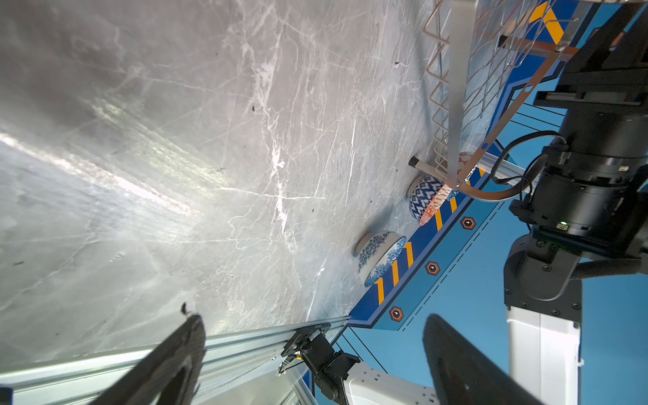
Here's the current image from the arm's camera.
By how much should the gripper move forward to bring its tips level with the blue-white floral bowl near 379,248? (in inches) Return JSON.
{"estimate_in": 10.2}
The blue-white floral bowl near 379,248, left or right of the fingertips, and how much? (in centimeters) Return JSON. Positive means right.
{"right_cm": 11.6}
